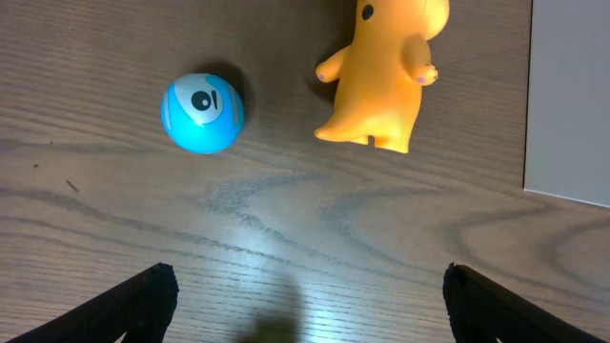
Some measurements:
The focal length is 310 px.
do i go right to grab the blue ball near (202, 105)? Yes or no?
no
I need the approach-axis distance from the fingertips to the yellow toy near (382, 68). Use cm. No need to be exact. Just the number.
15
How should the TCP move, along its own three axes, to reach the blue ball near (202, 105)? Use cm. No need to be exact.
left: 7; up: 2; forward: 13
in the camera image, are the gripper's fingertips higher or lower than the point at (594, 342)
higher
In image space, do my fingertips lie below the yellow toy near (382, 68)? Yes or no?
yes
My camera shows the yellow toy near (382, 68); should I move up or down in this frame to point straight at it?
up
